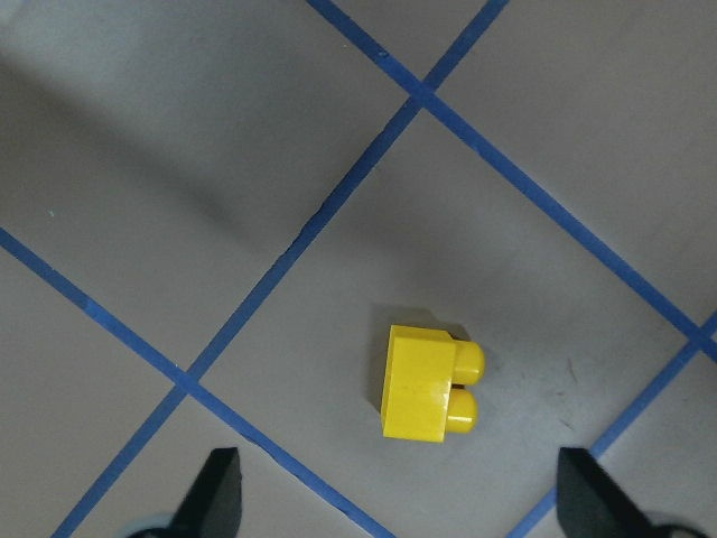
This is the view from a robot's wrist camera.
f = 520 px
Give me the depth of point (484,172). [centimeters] About 32.4 cm.
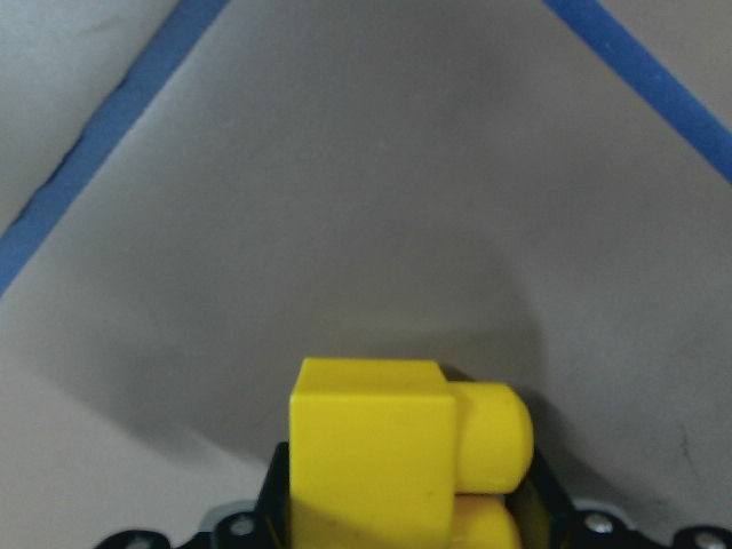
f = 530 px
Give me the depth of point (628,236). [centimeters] About 15.4 cm.
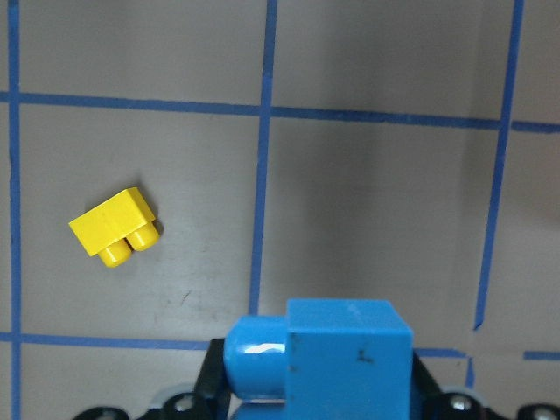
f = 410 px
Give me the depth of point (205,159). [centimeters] About 40.1 cm.
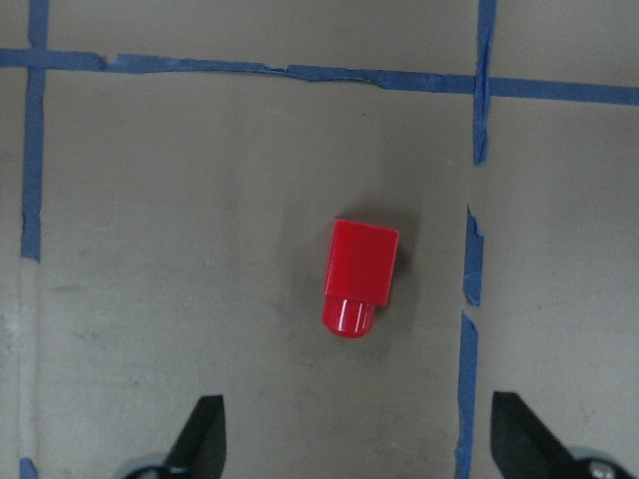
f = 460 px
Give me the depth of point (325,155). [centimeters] About 25.1 cm.
